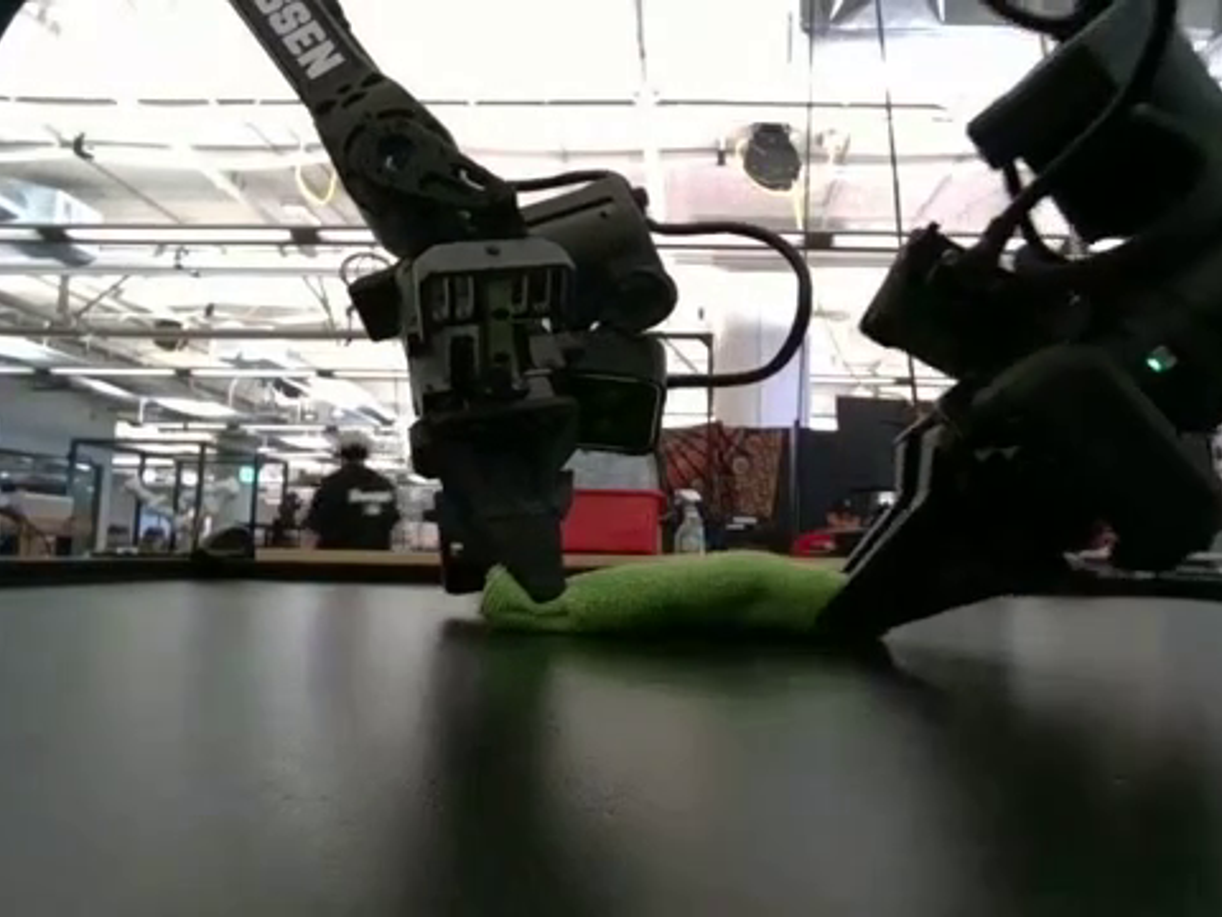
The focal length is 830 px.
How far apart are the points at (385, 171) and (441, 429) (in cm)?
14.8
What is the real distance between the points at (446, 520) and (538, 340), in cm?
8.6
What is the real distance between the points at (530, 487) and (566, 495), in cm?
4.3
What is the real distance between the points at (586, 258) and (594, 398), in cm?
7.5
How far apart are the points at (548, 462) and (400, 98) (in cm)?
20.7
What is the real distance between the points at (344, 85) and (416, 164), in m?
0.063
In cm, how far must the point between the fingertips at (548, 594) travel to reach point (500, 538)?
2.7
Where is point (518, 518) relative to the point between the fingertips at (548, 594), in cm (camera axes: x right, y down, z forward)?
-1.2, -2.7, 0.8
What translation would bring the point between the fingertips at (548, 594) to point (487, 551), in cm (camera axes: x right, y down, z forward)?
-2.5, -1.4, 1.6
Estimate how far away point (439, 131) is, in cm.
39.7
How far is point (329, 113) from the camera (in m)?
0.394
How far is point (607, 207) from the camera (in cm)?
40.8
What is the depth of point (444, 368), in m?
0.347
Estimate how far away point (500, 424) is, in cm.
31.9
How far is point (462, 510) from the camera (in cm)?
32.9
